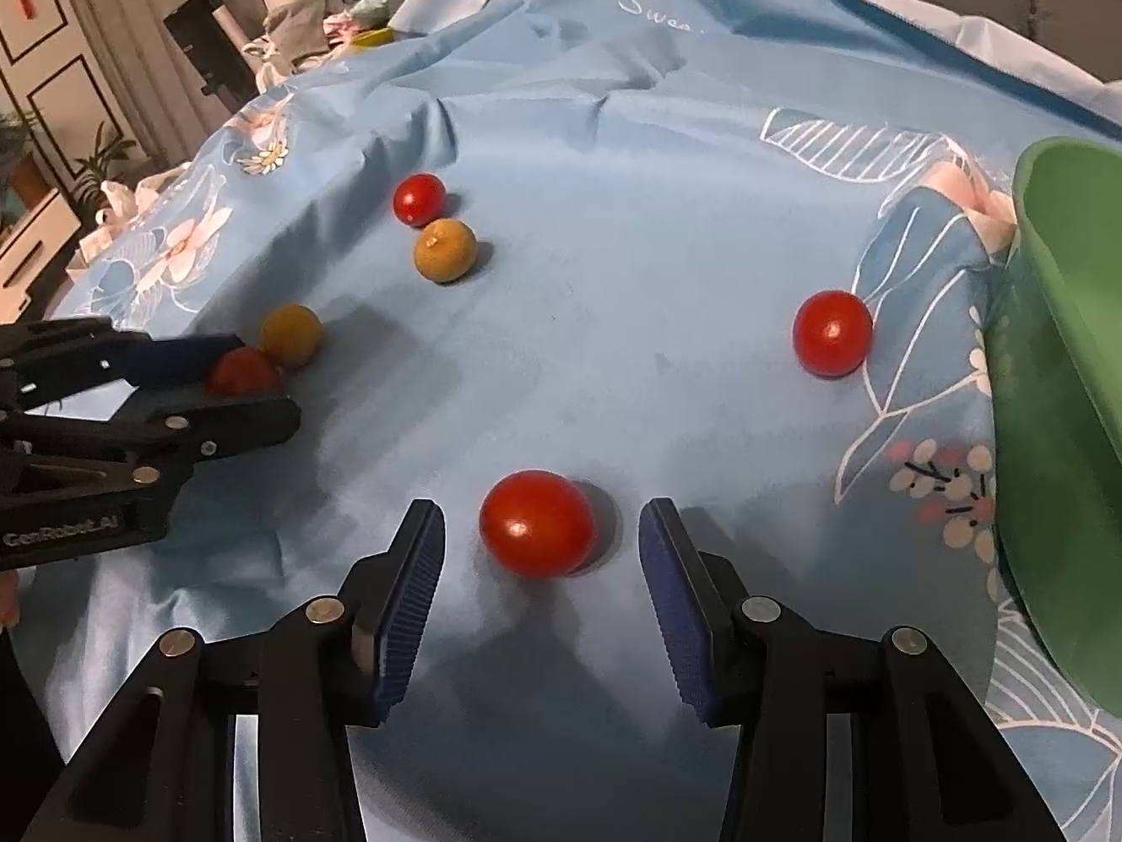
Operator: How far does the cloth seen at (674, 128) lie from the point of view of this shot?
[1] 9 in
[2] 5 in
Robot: [1]
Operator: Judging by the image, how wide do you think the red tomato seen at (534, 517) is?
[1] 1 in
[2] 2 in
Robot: [1]
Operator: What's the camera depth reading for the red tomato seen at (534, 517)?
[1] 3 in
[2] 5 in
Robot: [2]
